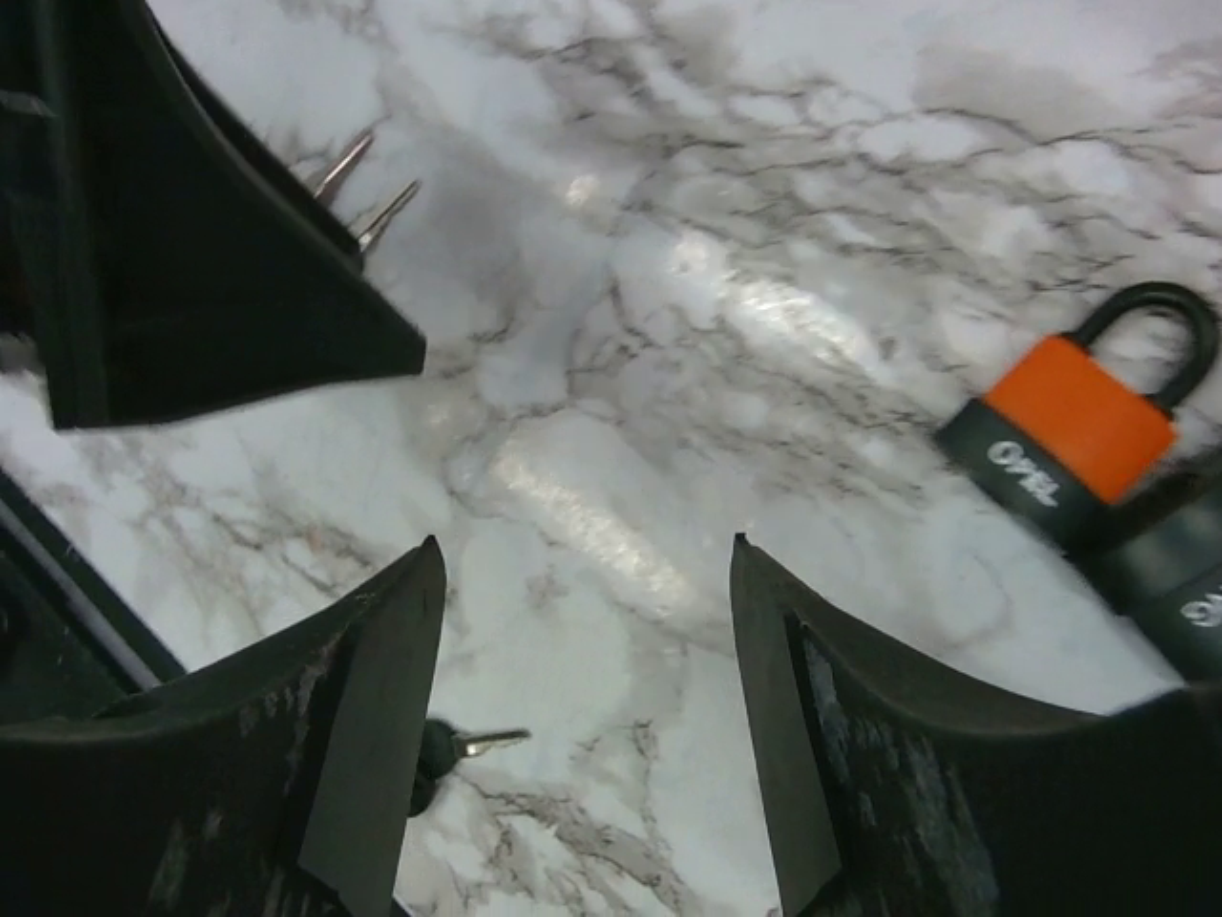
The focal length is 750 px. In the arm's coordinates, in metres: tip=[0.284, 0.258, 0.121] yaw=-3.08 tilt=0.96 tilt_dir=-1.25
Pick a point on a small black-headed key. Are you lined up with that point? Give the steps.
Small black-headed key: pixel (447, 746)
Where the gripper would land if lowered vertically: (709, 532)
Gap right in the image ≈ -0.102 m
Gap up in the image ≈ -0.081 m
Image right, in the arm's axes = (cos(yaw), sin(yaw)) = (cos(-3.08), sin(-3.08)) = (-0.998, -0.062)
Image up, in the arm's axes = (-sin(yaw), cos(yaw)) = (0.062, -0.998)
Move = gap right × image right + gap up × image up = -0.102 × (-0.998, -0.062) + (-0.081) × (0.062, -0.998) = (0.097, 0.087) m
Goal = tip + move = (0.284, 0.258) + (0.097, 0.087) = (0.381, 0.345) m
Length of the move = √(0.097² + 0.087²) = 0.130 m
Lined up (within 0.02 m)? 0.130 ≥ 0.02, so no
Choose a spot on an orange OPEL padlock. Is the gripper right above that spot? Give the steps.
Orange OPEL padlock: pixel (1058, 440)
Where the gripper would land if lowered vertically: (709, 532)
Gap right in the image ≈ 0.099 m
Gap up in the image ≈ 0.026 m
Image right, in the arm's axes = (cos(yaw), sin(yaw)) = (cos(-3.08), sin(-3.08)) = (-0.998, -0.062)
Image up, in the arm's axes = (-sin(yaw), cos(yaw)) = (0.062, -0.998)
Move = gap right × image right + gap up × image up = 0.099 × (-0.998, -0.062) + 0.026 × (0.062, -0.998) = (-0.097, -0.032) m
Goal = tip + move = (0.284, 0.258) + (-0.097, -0.032) = (0.187, 0.226) m
Length of the move = √((-0.097)² + (-0.032)²) = 0.102 m
Lined up (within 0.02 m)? 0.102 ≥ 0.02, so no
